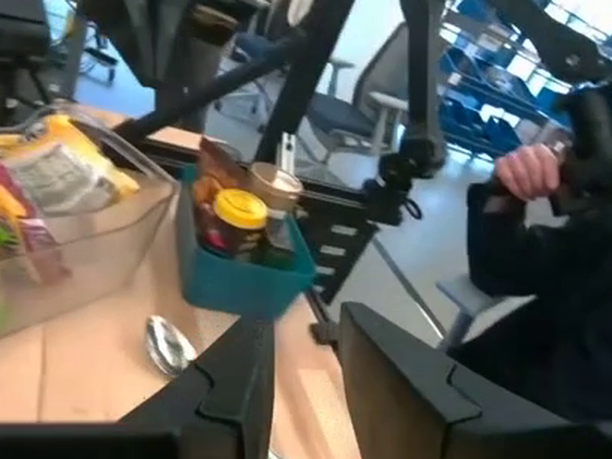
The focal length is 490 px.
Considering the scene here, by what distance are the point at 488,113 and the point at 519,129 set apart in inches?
12.18

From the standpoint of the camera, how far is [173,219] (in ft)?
1.891

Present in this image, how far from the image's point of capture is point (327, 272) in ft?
2.792

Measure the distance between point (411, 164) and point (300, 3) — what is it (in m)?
2.907

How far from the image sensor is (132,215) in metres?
0.449

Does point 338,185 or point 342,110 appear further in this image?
point 342,110

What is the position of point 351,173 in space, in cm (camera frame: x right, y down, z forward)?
(26.3, -33.1, 291.3)

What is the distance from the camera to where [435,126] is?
30.04 inches

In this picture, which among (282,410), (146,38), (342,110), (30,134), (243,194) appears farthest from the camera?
(342,110)

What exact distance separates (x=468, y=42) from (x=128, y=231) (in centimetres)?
453.2

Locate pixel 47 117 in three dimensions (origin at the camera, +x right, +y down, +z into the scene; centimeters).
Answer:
(-19.5, -8.4, 35.3)

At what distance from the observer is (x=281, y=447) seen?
372mm

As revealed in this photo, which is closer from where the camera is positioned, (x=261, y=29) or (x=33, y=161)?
(x=33, y=161)

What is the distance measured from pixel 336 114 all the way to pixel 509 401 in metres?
2.586

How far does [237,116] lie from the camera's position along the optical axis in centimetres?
354.4

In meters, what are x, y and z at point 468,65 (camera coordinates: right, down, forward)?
(1.402, -1.425, 4.360)

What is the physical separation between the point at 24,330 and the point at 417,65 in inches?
24.67

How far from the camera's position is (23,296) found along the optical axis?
327 mm

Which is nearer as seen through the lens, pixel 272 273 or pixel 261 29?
pixel 272 273

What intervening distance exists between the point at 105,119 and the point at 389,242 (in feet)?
7.664

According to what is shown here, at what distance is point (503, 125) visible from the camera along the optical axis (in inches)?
175.52

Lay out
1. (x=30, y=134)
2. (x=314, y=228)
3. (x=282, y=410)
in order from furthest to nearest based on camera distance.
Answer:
(x=314, y=228) → (x=282, y=410) → (x=30, y=134)

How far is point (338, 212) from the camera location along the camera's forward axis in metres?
0.783
